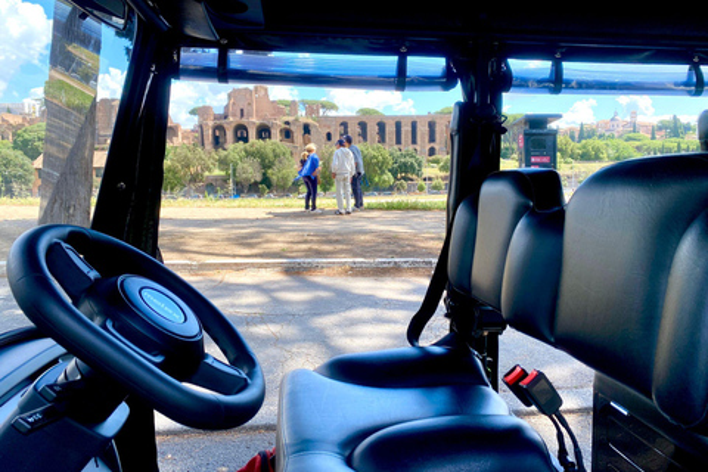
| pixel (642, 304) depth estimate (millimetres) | 1034 |
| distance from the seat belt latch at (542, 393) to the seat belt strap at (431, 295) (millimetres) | 502 |
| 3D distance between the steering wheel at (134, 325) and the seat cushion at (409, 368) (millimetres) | 685 |
